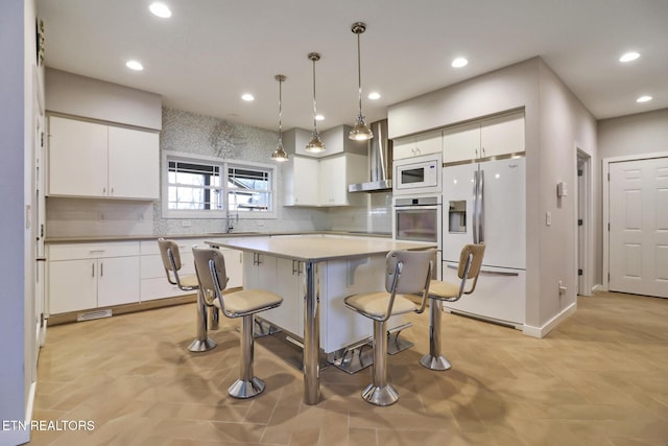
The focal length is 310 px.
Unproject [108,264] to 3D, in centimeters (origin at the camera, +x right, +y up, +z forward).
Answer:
(-255, -47, 347)

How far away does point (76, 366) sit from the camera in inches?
91.5

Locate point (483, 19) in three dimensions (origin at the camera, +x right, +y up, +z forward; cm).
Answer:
(118, 160, 241)

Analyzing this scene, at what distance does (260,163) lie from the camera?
5352 millimetres

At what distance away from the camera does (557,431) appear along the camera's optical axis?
160 centimetres

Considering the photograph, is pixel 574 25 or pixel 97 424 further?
pixel 574 25

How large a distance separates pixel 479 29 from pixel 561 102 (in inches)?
60.9

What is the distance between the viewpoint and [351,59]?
9.97 ft

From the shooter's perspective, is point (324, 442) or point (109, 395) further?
point (109, 395)

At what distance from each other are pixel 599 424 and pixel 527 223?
1.75 m

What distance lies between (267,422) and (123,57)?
346 cm

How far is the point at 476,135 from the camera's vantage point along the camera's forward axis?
11.0ft

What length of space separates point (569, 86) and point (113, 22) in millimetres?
4610

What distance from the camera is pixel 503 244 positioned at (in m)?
3.14

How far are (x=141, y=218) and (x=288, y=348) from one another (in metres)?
2.84

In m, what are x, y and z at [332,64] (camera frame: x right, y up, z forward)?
(-0.02, 1.63, 3.15)

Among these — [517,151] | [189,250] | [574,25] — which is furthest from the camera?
[189,250]

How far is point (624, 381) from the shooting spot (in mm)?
2111

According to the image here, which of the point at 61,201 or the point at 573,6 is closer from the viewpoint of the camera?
the point at 573,6

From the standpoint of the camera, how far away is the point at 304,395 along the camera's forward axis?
1.88m

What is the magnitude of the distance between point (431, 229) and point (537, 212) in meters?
1.14

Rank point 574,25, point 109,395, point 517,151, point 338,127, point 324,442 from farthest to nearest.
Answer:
point 338,127 → point 517,151 → point 574,25 → point 109,395 → point 324,442

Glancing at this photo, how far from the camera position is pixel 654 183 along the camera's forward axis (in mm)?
4301
